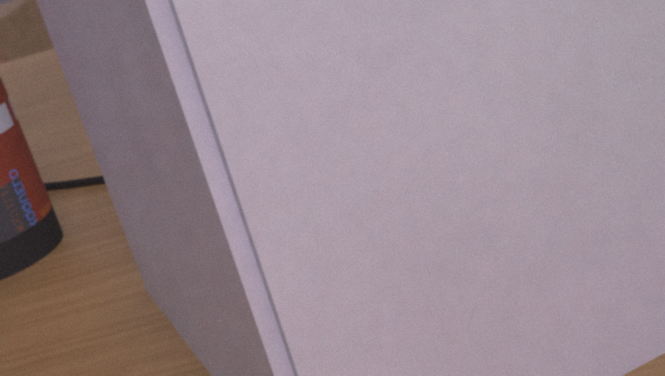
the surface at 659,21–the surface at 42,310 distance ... 25.7 cm
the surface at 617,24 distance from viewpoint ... 22.9 cm
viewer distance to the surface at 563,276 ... 23.8 cm
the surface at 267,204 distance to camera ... 20.5 cm
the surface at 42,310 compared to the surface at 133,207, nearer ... the surface at 133,207
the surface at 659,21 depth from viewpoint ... 23.3 cm
